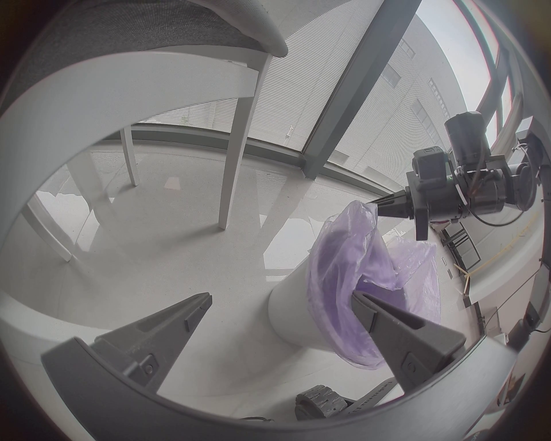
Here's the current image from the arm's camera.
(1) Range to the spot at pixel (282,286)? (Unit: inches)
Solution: The depth is 12 inches.
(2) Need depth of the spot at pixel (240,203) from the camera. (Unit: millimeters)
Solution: Roughly 523 millimeters from the viewpoint.
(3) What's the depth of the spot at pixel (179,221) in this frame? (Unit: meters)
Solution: I'd say 0.39 meters.
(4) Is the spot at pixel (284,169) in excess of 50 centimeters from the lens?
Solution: yes
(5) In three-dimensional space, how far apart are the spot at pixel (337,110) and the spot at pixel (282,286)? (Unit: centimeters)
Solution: That's roughly 73 centimeters.
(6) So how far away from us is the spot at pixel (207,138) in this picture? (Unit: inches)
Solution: It's roughly 25 inches from the lens.
